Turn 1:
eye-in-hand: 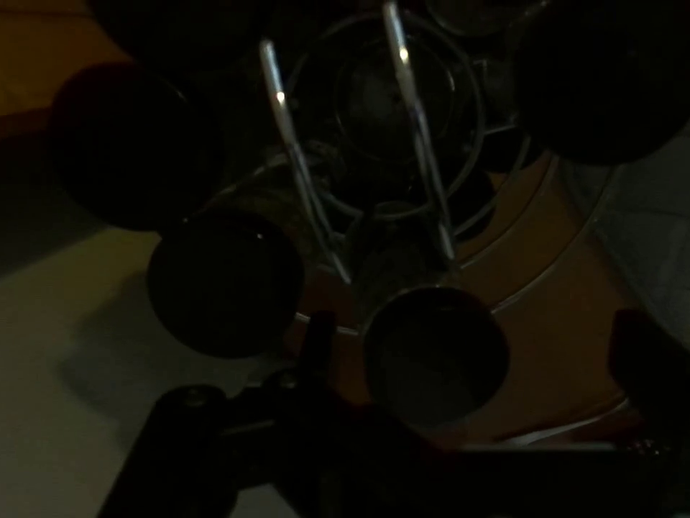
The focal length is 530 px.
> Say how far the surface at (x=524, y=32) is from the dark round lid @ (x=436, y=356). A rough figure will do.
Approx. 9 cm
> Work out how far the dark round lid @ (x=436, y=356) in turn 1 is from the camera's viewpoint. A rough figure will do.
Approx. 16 cm
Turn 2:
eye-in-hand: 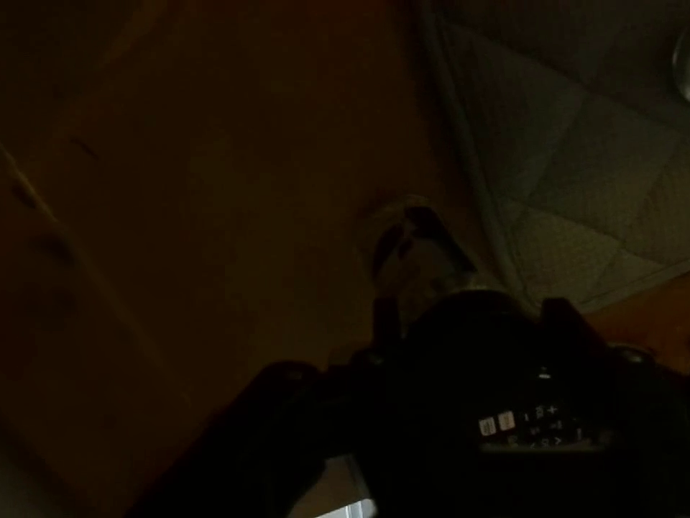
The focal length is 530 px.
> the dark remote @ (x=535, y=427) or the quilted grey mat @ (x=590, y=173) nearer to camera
The quilted grey mat
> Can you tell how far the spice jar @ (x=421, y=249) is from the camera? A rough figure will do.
Approx. 18 cm
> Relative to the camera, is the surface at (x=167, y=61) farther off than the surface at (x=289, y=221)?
No
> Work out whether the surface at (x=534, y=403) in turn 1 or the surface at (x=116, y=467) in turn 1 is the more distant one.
The surface at (x=534, y=403) in turn 1
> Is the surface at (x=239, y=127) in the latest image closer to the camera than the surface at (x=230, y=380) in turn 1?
Yes
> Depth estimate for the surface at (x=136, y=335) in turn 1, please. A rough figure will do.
Approx. 35 cm
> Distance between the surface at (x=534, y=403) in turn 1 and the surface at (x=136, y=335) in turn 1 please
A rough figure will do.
Approx. 31 cm
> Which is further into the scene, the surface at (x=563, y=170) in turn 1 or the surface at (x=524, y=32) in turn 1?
The surface at (x=563, y=170) in turn 1
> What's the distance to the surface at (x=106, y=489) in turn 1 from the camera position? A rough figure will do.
Approx. 27 cm
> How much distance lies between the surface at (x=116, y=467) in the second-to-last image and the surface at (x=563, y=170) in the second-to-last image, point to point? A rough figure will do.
Approx. 32 cm
